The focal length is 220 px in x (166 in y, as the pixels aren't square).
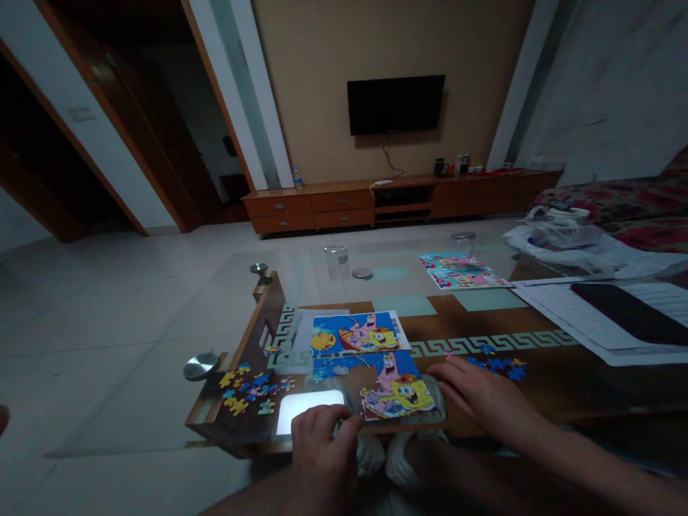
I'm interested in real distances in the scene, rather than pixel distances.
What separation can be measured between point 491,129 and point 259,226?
7.145 feet

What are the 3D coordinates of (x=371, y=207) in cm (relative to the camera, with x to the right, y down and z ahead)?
(20.9, -52.1, 172.1)

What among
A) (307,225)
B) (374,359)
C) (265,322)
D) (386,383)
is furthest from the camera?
(307,225)

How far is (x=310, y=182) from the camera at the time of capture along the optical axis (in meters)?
1.87

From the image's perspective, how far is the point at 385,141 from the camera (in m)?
1.75

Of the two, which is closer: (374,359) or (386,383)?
(386,383)

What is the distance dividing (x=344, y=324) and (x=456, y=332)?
43.5 cm

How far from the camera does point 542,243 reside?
2.074ft

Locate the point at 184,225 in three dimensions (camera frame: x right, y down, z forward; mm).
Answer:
(-1518, -417, 2091)

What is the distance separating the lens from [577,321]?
399 mm

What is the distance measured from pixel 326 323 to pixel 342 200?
4.766 feet

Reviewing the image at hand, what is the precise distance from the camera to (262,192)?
1854 mm

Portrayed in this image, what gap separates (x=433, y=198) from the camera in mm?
1810

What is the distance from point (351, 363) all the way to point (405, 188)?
1719mm

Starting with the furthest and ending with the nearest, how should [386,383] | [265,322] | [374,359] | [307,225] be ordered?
[307,225] > [265,322] > [374,359] > [386,383]

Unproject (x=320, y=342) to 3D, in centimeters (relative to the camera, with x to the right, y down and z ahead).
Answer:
(-4.1, 19.4, 39.0)

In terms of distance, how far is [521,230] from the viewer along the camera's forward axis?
679 mm

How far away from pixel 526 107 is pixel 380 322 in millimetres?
2330

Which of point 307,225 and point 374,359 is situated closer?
point 374,359

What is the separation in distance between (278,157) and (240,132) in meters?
0.32

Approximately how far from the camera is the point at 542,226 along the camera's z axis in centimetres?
60.5

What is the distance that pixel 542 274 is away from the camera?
63.5 cm
